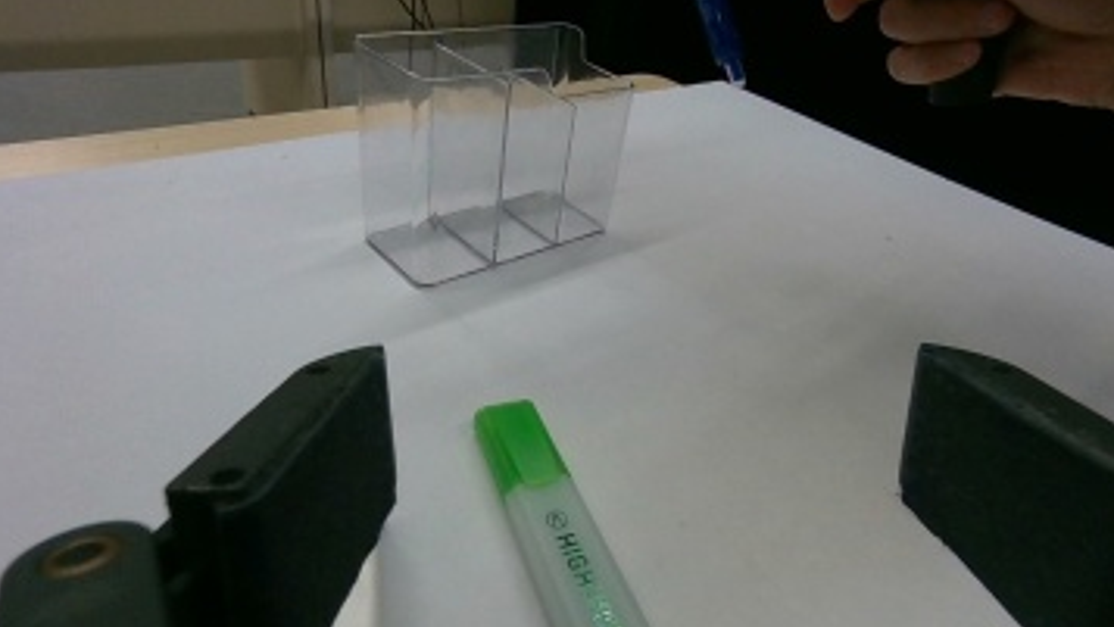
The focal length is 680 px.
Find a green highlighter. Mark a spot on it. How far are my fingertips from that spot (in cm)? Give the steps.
Where the fingertips would meet: at (653, 379), depth ~ 11.4 cm
Green highlighter: at (569, 569), depth ~ 20.2 cm
Forward = object depth - fingertip depth = 20.2 - 11.4 = 8.8 cm
Right of the fingertips ~ -1.7 cm
Down from the fingertips ~ 6.3 cm
Straight-line distance = sqrt(forward**2 + right**2 + down**2) = sqrt(8.8**2 + (-1.7)**2 + 6.3**2) = 11.0 cm
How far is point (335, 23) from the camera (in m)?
1.627
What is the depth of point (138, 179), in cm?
36.8
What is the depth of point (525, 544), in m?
0.214
